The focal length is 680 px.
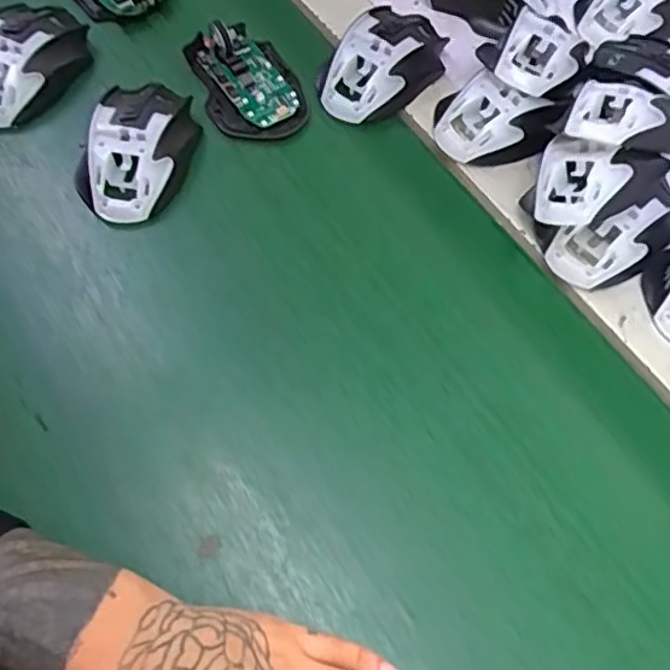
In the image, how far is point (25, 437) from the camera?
1.299ft

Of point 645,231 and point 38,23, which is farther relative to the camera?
point 38,23

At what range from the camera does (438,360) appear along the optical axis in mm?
437

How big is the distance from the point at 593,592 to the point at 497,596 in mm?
52

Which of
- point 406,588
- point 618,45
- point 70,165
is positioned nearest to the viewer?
point 406,588

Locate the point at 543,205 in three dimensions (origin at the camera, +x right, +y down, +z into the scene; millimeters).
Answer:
(136, -84, 445)

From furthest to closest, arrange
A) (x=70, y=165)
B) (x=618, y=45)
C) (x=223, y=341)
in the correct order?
(x=618, y=45) > (x=70, y=165) > (x=223, y=341)

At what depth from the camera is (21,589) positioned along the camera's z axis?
0.976ft

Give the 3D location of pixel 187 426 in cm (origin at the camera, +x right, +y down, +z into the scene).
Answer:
(-8.8, 5.5, 40.4)

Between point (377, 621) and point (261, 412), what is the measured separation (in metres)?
0.135

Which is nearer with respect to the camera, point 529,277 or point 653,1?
point 529,277

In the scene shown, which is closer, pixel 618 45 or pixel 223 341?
pixel 223 341

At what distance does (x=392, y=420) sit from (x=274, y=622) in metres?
0.134

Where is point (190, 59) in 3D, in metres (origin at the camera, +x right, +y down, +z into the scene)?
(-0.113, -0.215, 0.529)

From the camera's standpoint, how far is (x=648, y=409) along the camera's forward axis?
431 mm

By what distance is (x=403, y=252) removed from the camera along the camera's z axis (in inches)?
18.56

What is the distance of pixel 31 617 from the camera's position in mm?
292

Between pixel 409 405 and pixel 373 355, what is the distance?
0.040m

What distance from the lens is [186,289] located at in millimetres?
448

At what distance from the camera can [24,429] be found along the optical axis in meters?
0.399

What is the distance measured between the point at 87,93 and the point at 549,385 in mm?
399

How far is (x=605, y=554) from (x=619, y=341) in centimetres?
13.7

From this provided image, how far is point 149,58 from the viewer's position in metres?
0.536
